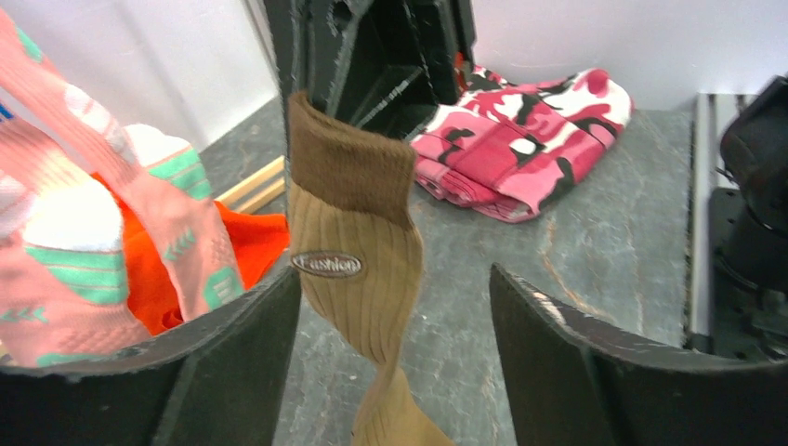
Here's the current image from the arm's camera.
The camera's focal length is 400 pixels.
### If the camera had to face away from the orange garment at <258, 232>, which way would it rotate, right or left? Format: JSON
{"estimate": "right"}

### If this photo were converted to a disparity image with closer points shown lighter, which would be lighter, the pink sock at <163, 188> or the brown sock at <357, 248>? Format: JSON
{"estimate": "the brown sock"}

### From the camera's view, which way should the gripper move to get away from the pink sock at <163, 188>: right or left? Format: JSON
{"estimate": "right"}

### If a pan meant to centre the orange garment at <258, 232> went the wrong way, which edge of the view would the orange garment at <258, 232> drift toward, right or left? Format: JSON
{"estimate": "left"}

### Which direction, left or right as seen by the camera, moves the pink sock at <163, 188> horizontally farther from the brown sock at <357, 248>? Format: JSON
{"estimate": "left"}

